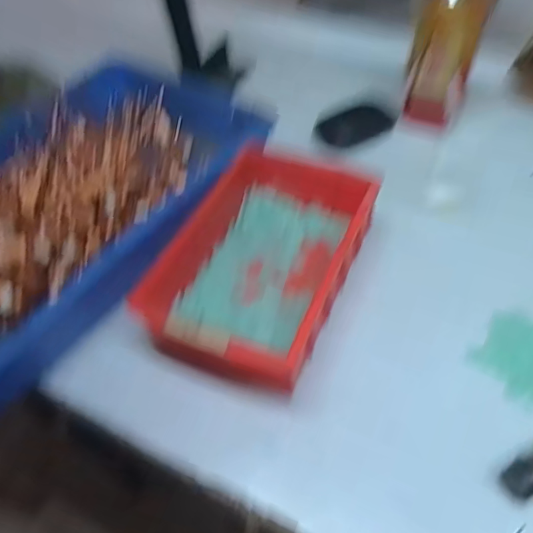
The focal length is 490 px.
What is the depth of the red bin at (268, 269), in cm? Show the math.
Edges: (299, 156), (199, 368)
Real size ≈ 19.5 cm
Size in pixels = √((299 - 199)² + (368 - 156)²) = 234 px
Distance from the camera = focal length × real size / size in pixels = 490 × 19.5 / 234 = 40.8 cm
